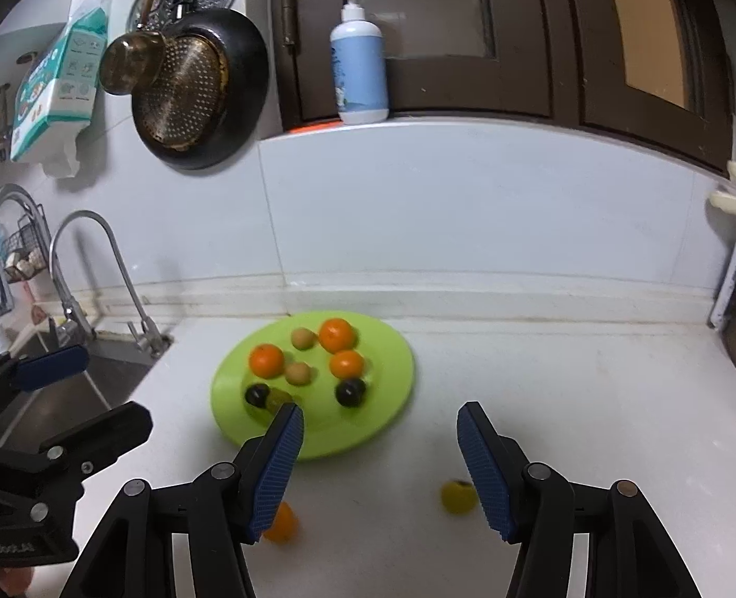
The z-distance from the camera to pixel (415, 507) is 0.209 m.
Judging by eye, pixel (433, 145) is 0.323 m from the camera.
Pixel (395, 167) has a depth from the camera of 0.345 m.
From the lens, pixel (392, 188) is about 0.358 m away.
